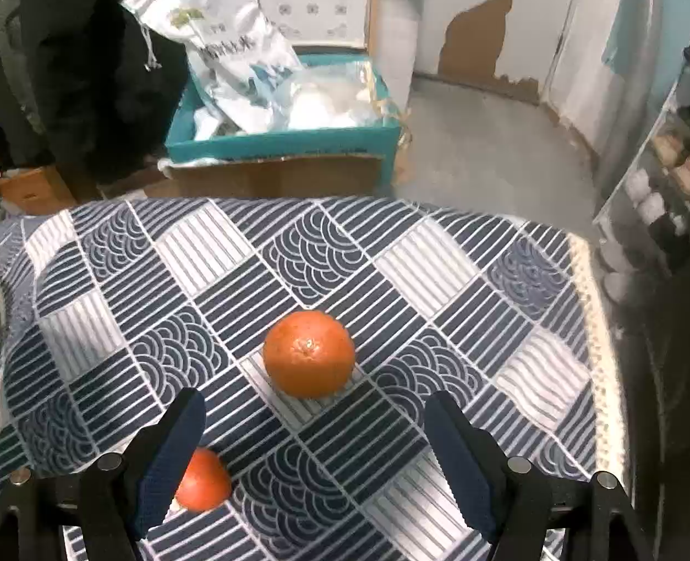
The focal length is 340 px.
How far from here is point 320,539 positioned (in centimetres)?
18.3

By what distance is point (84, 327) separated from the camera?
0.245 metres

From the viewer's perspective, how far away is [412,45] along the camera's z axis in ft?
2.782

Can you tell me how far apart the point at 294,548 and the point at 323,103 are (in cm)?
54.2

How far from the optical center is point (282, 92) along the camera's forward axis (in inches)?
18.24

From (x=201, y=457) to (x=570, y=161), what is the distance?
154.1 centimetres

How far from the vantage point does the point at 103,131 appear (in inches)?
19.93

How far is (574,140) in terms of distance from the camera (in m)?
1.242

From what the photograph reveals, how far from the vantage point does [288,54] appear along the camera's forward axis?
517 mm

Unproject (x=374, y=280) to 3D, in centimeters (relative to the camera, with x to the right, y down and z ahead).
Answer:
(2.6, 0.0, 29.6)

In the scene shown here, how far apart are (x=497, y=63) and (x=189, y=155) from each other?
1.521 metres

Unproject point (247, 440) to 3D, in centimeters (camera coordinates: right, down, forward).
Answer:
(-7.1, 11.8, 22.5)

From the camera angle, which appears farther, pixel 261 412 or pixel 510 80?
pixel 510 80

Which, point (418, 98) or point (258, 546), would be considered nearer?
point (258, 546)

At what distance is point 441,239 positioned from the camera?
0.308 m

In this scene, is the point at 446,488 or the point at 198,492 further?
the point at 446,488

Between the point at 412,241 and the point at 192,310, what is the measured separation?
0.681 ft

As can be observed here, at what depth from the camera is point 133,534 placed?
0.047 m

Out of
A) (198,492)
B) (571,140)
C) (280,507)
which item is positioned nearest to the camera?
(198,492)

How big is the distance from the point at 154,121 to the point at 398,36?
73.2cm

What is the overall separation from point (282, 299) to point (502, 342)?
19.6 centimetres

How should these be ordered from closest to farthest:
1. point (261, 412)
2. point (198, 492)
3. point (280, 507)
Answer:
point (198, 492) < point (280, 507) < point (261, 412)

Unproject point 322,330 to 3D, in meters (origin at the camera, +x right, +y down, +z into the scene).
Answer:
(-0.015, 0.033, 0.222)
